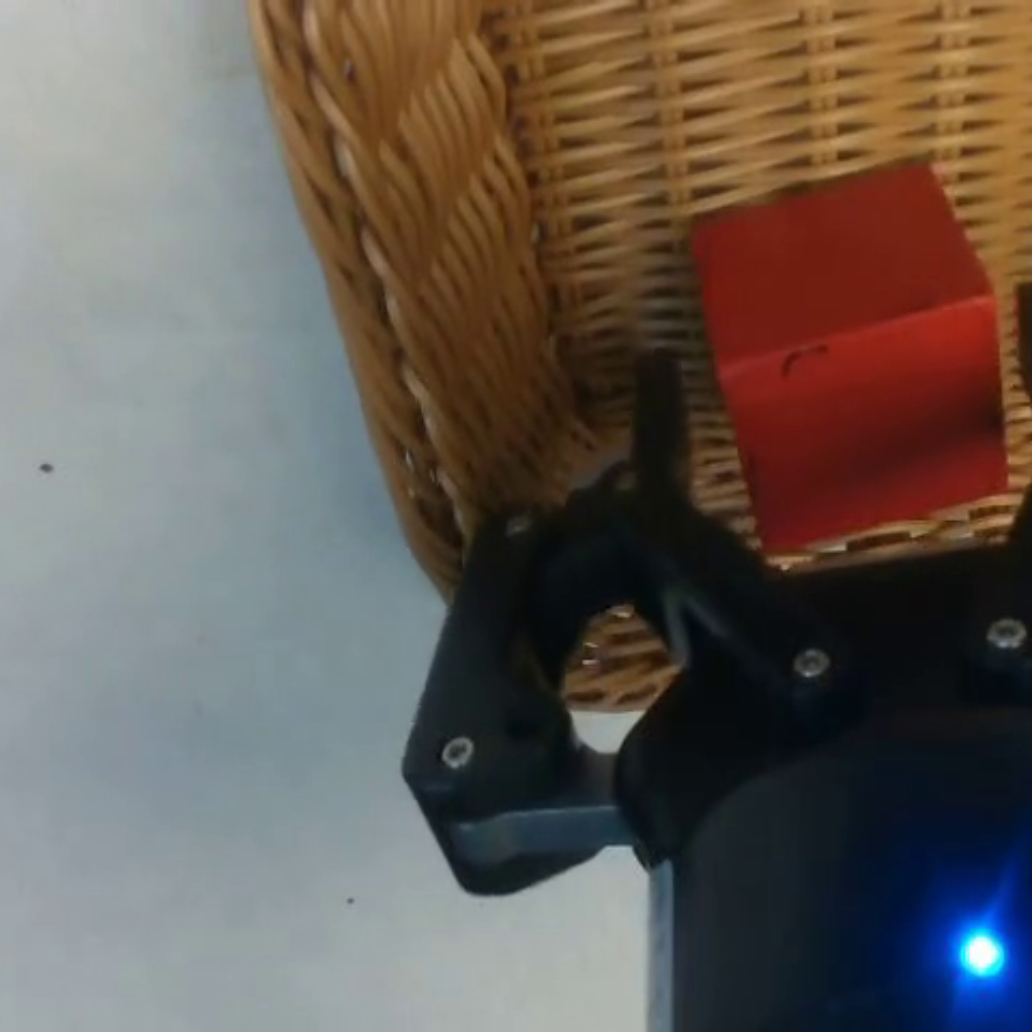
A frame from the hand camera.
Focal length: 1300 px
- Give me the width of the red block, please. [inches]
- 1.9 inches.
